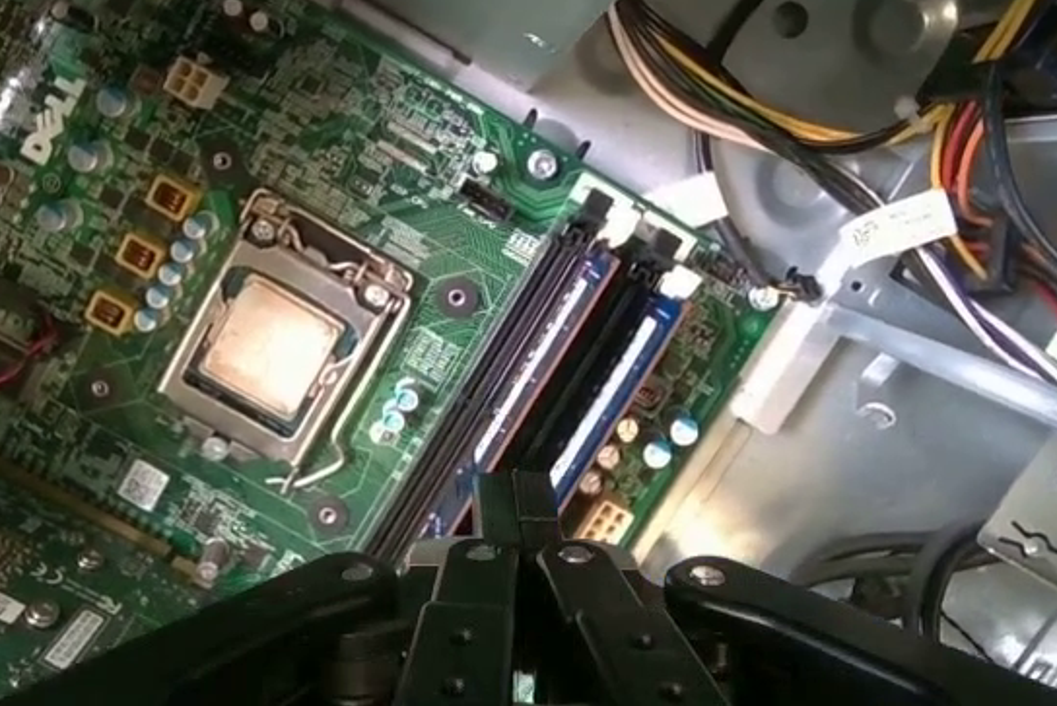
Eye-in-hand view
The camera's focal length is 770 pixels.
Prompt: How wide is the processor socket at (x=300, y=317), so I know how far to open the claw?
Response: 5.0 centimeters

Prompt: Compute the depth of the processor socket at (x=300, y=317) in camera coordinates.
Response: 21.1 centimeters

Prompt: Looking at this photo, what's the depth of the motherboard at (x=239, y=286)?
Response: 21.1 centimeters

